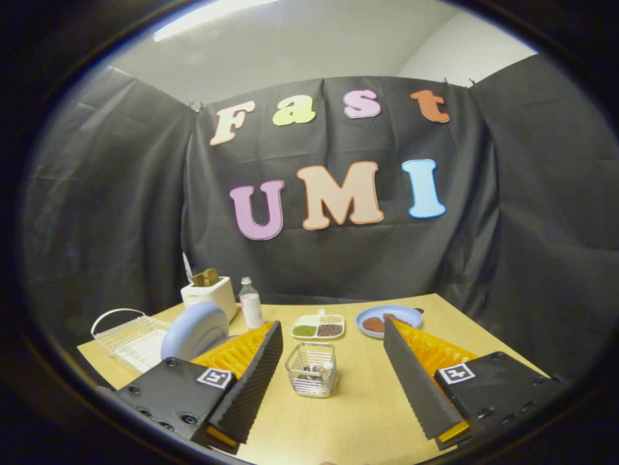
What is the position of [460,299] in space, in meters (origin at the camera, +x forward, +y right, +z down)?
(0.730, 0.674, 0.349)

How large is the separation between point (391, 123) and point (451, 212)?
1.836ft

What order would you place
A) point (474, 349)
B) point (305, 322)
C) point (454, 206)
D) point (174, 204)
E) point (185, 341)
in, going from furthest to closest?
point (174, 204) > point (454, 206) > point (305, 322) > point (474, 349) > point (185, 341)

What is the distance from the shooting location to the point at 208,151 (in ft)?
3.420

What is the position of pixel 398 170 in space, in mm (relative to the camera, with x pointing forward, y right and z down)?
(835, 383, -317)

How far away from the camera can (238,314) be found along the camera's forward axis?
73.9 cm

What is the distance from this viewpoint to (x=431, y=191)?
0.794 m

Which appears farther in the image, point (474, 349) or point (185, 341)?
point (474, 349)

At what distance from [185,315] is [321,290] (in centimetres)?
74.3

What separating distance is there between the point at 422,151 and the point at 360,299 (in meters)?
0.836

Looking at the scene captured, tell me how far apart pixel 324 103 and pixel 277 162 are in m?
0.446

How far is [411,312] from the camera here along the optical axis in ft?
1.853

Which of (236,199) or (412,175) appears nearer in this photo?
(412,175)

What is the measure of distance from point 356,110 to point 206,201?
0.942 m

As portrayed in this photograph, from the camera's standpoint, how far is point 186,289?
0.588 metres

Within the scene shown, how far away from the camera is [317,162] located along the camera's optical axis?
2.991ft

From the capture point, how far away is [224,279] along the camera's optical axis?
2.470 ft

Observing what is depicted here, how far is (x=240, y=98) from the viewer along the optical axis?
1.018 m

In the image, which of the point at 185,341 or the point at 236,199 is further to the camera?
the point at 236,199

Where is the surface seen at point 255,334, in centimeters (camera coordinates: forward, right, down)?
(12.2, -3.8, 7.6)

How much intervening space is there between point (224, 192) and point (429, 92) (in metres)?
1.275

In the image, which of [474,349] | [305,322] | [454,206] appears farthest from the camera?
[454,206]

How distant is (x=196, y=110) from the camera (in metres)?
1.076
